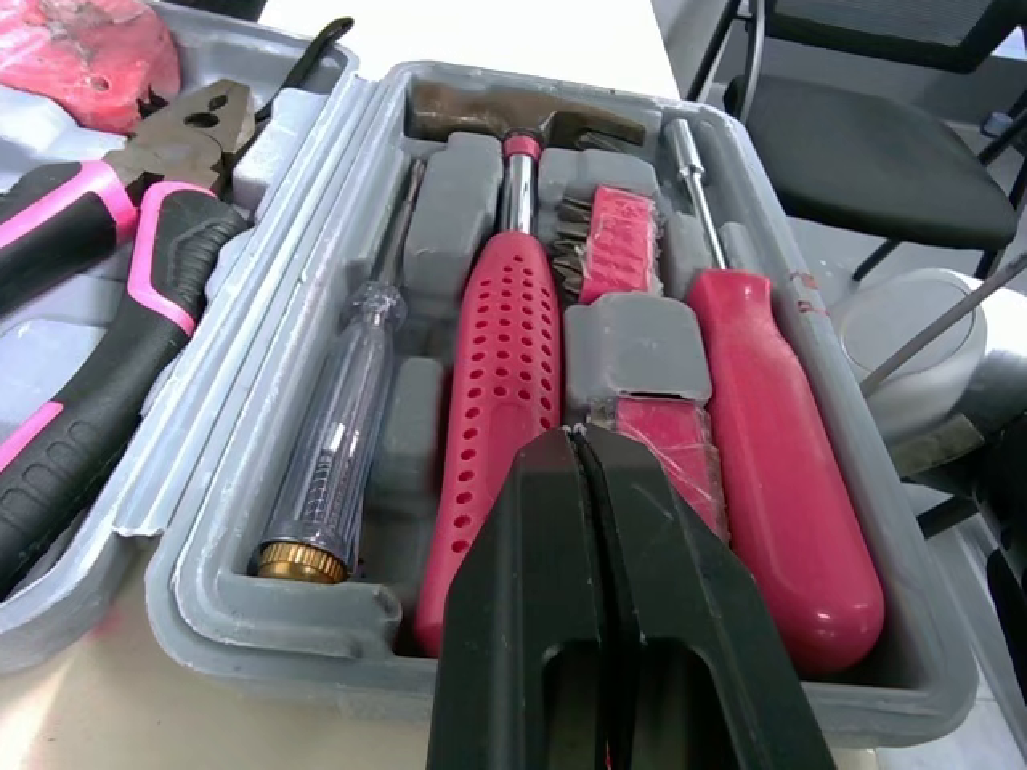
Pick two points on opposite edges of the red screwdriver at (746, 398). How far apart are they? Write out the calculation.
Actual size ≈ 2.1 cm
Edge pixels: (709, 412), (806, 378)
Apparent size = √((806 - 709)² + (412 - 378)²) = 103 px
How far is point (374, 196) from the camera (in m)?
0.153
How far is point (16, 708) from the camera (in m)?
0.083
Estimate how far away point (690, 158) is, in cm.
19.0
